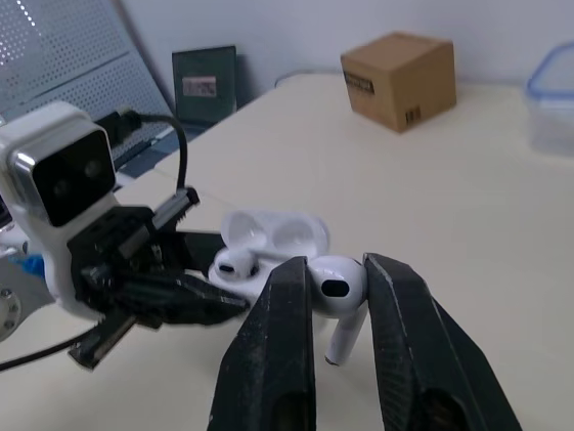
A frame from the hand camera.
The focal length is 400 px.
[request] How much farther from the viewer is the surface at (32,80) than the surface at (239,349) in centimetres?
[reply] Approx. 116.5 cm
[request] Need depth of the surface at (547,103) from the camera. Answer in centimetres.
[reply] Approx. 39.6 cm
[request] Work out how far the surface at (40,147) is from the camera's viewpoint. Answer in centimetres.
[reply] Approx. 17.4 cm
[request] What's the depth of the surface at (418,340) in this frame in centimetres?
[reply] Approx. 6.4 cm
[request] Of the two, the surface at (496,403) and the surface at (43,245), which is closest to the camera?
[reply] The surface at (496,403)
[request] How far is the surface at (547,103) located from the surface at (40,147) in centimetres?
[reply] Approx. 44.2 cm
[request] What's the 3D distance the surface at (239,349) to the surface at (43,245) in centimetres?
[reply] Approx. 17.1 cm
